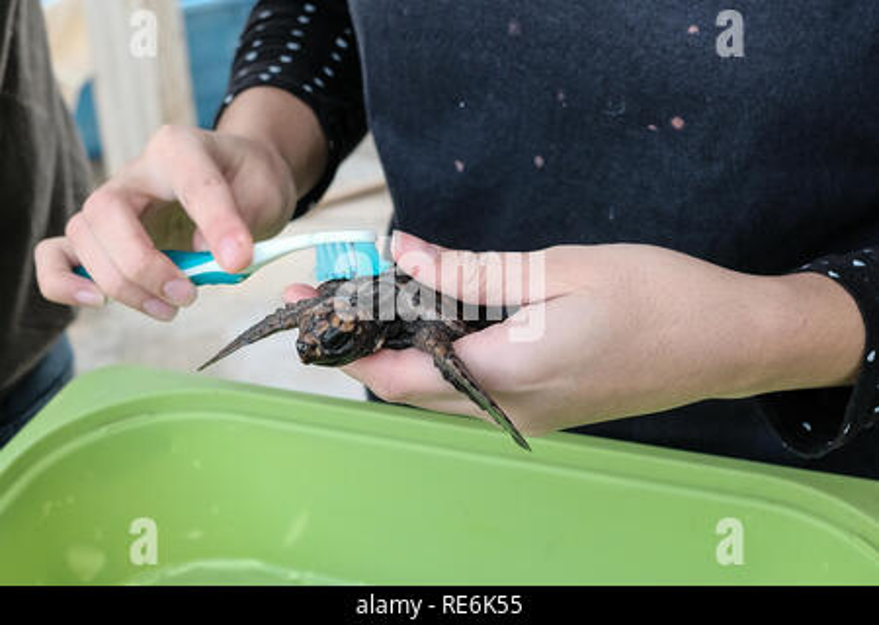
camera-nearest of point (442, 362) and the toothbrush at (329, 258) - Point (442, 362).
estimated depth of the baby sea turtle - 634 mm.
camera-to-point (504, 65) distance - 676 mm.
